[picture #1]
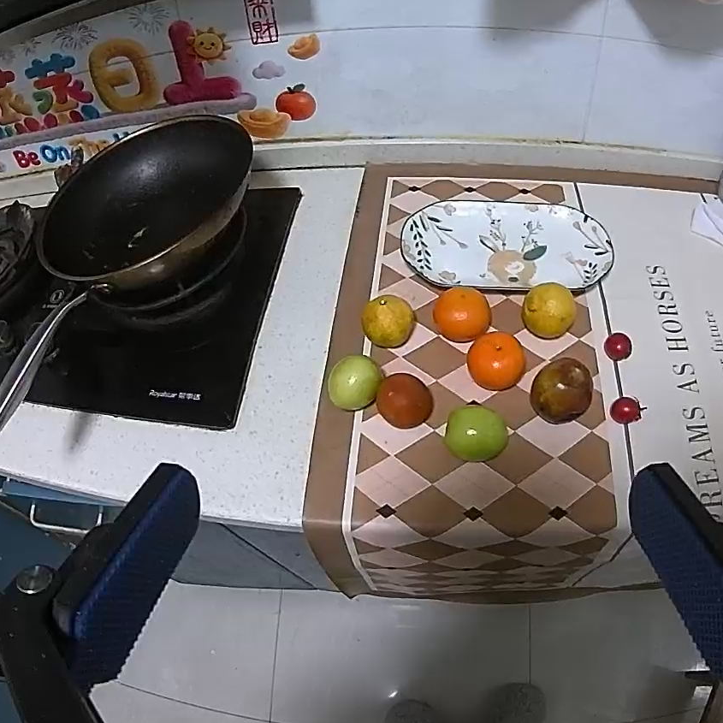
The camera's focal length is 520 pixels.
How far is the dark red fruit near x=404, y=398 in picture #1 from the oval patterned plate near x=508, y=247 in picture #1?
10.8 inches
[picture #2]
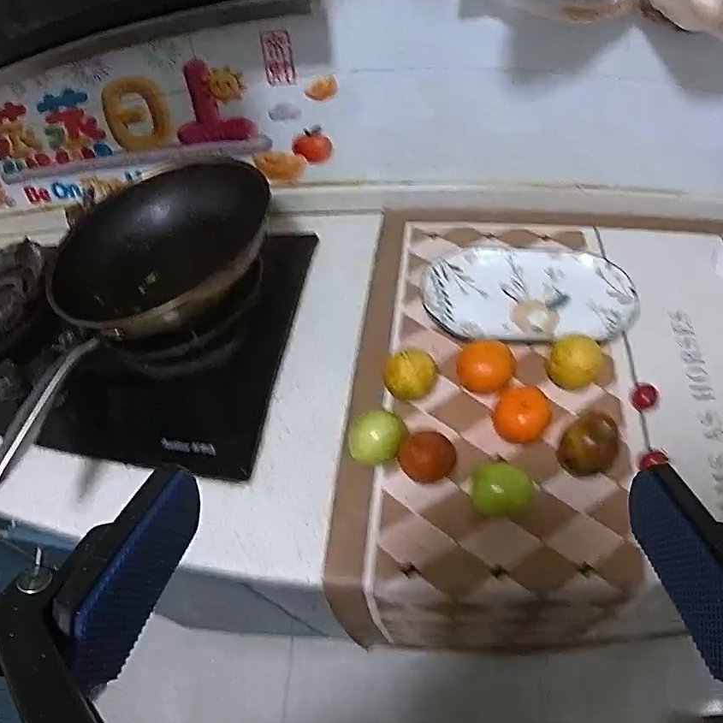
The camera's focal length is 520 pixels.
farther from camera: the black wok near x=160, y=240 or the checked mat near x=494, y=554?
The black wok
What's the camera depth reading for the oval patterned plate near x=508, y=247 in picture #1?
26.7 inches
